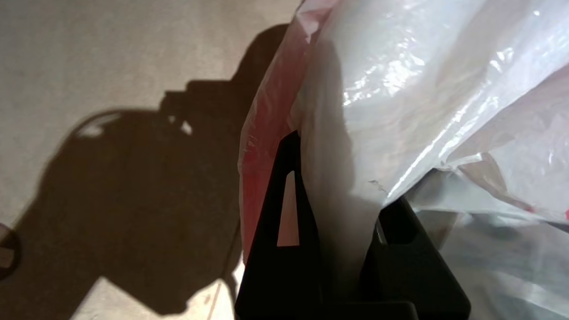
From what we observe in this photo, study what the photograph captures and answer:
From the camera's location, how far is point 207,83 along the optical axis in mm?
358

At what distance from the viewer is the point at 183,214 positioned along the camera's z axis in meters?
0.353

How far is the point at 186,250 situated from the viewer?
353 mm

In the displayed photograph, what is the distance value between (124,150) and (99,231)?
84mm

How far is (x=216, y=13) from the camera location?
362 mm

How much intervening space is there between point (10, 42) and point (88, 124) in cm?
11.0

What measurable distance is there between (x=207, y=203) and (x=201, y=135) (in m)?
0.069

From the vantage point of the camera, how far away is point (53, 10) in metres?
0.347

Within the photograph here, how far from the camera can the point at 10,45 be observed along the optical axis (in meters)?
0.343

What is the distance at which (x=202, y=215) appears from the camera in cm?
35.5

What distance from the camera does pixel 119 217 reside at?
0.348 meters

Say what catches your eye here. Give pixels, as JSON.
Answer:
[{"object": "full trash bag", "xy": [458, 67]}]

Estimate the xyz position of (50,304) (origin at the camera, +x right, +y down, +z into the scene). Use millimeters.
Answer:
(-229, 141, 342)

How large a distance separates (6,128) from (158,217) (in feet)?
0.558

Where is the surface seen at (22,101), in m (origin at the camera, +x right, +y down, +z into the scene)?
(-0.258, -0.058, 0.342)
